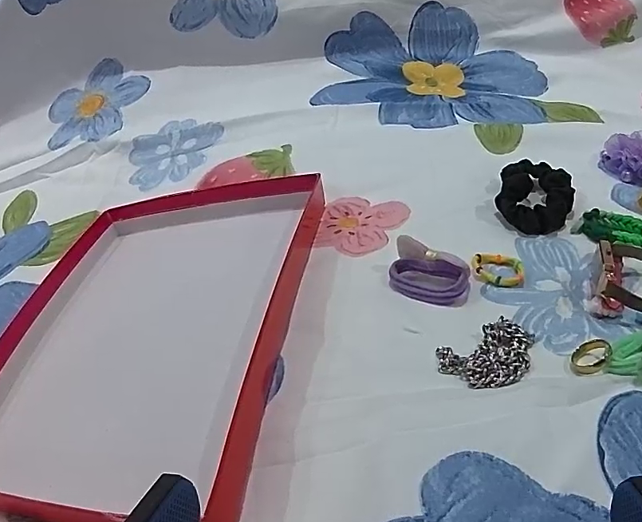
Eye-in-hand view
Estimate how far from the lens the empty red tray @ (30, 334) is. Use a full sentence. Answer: The estimated depth of the empty red tray @ (30, 334) from the camera is 32.6 cm.
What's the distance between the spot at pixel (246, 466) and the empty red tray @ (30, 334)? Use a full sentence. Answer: The segment joining the spot at pixel (246, 466) and the empty red tray @ (30, 334) has a length of 23.1 cm.
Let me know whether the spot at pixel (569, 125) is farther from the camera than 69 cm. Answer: no
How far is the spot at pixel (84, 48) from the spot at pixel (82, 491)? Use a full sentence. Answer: The Euclidean distance from the spot at pixel (84, 48) to the spot at pixel (82, 491) measures 56.2 cm.
